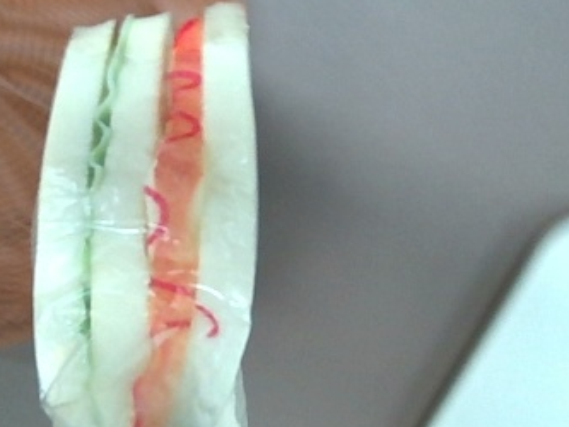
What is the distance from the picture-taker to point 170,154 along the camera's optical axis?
0.147 m

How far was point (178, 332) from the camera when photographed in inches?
5.08

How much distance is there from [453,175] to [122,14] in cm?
17.6

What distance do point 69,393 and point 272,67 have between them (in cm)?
22.2

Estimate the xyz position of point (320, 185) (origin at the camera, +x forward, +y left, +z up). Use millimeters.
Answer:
(335, -17, 14)

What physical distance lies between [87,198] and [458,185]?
0.775 feet

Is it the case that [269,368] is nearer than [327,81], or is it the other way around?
[327,81]

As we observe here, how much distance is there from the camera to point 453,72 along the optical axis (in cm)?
32.2

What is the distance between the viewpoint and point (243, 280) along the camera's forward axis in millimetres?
137

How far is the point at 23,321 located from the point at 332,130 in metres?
0.171

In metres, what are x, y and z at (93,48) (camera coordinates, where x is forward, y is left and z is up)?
(0.164, 0.049, 0.042)

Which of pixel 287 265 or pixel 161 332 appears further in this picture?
pixel 287 265

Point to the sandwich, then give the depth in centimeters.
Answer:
[146,253], 13.5 centimeters

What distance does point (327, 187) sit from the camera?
1.102ft

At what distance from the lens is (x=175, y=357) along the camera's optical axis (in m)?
0.127

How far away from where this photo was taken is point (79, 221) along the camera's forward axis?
0.138 meters

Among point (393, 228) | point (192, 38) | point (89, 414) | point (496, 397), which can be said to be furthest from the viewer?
point (496, 397)

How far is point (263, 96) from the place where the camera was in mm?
320
